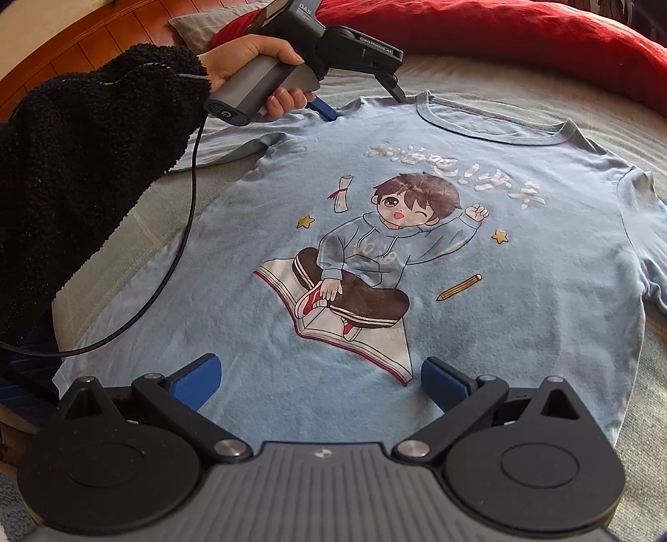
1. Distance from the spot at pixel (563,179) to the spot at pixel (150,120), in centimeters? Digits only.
33.6
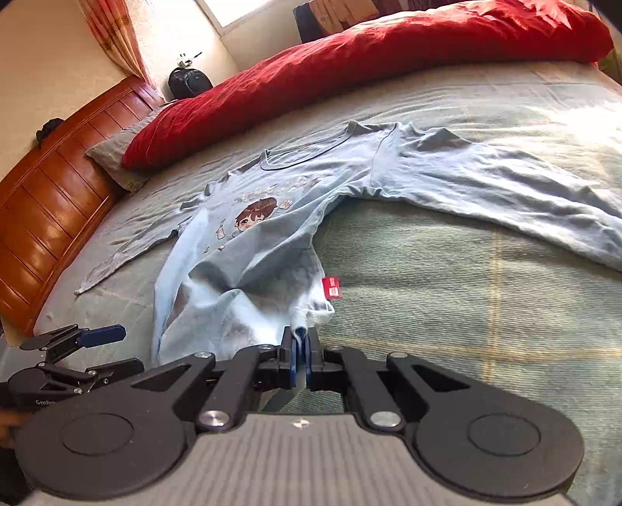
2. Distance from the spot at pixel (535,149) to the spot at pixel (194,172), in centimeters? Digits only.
78.5
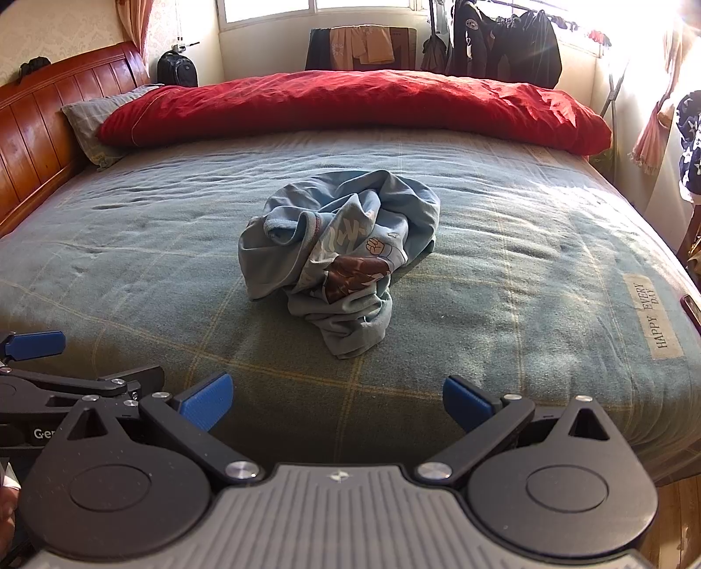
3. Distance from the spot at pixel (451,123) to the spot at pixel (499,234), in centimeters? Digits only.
54.6
